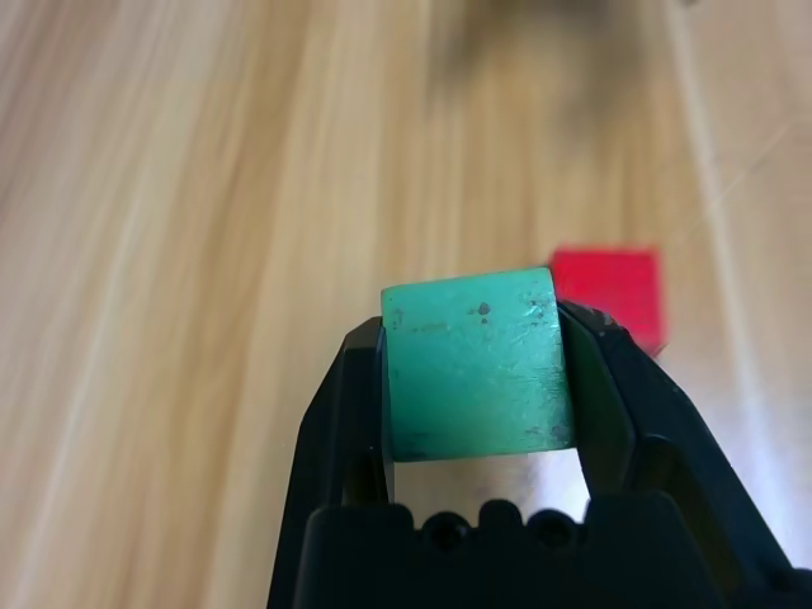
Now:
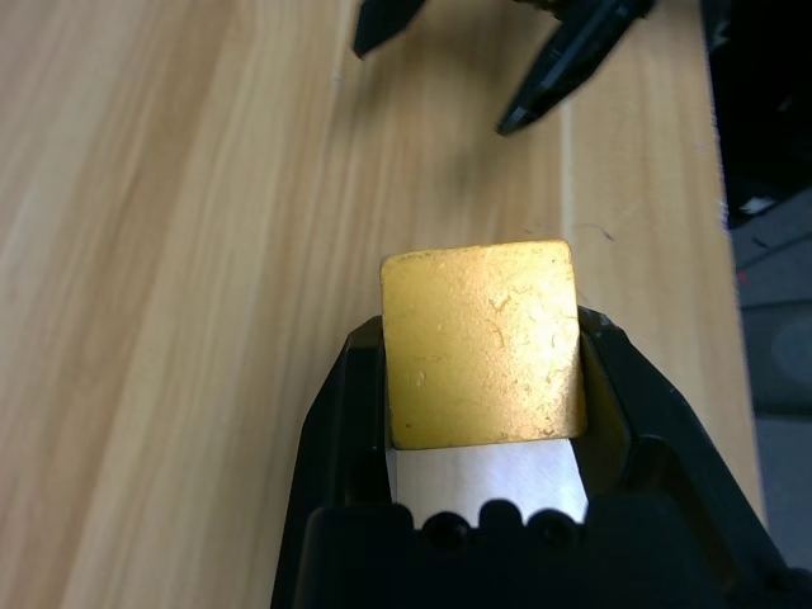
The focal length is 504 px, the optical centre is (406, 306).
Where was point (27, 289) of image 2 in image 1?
[143, 283]
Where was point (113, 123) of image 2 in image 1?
[210, 118]
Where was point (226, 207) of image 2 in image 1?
[330, 184]
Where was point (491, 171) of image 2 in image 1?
[607, 117]
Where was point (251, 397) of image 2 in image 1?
hidden
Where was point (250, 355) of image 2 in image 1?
hidden
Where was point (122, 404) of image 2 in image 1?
[246, 388]
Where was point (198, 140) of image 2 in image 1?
[294, 123]
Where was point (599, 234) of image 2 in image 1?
[743, 167]
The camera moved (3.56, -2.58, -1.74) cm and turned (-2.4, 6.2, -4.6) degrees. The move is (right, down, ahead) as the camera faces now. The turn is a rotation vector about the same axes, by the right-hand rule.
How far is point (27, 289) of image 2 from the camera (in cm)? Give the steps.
In image 1: (143, 283)
Lens distortion: small
Corrected for the turn = (143, 283) rotated by (2.4, -6.2, 4.6) degrees = (72, 235)
Disparity in y = 235 - 289 = -54 px
Pixels from centre = 235 - 306 = -71 px
Depth = (focal length · move down - pixels from centre · move ahead) / disparity = (504 · (-2.58) - (-71) · (-1.74)) / (-54) = (-1300.32 - 123.54) / (-54) = -1423.86 / (-54) = 26.4 cm
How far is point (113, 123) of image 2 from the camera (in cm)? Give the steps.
In image 1: (210, 118)
Lens distortion: small
Corrected for the turn = (210, 118) rotated by (2.4, -6.2, 4.6) degrees = (158, 65)
Disparity in y = 65 - 123 = -58 px
Pixels from centre = 65 - 306 = -241 px
Depth = (focal length · move down - pixels from centre · move ahead) / disparity = (504 · (-2.58) - (-241) · (-1.74)) / (-58) = (-1300.32 - 419.34) / (-58) = -1719.66 / (-58) = 29.6 cm
